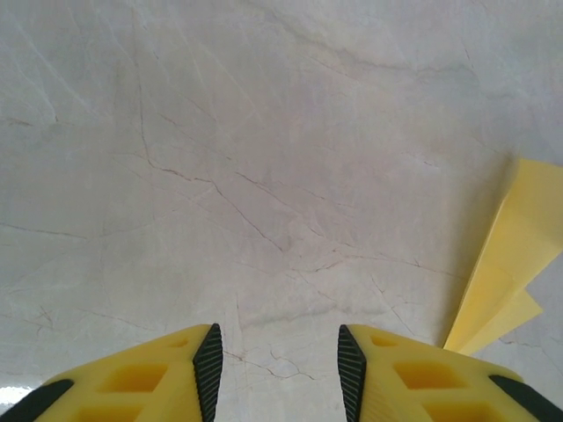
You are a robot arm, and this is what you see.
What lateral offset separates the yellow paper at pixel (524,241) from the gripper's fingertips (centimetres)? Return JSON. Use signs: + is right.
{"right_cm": 20.6}
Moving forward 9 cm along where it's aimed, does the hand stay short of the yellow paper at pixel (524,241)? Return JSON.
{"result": true}
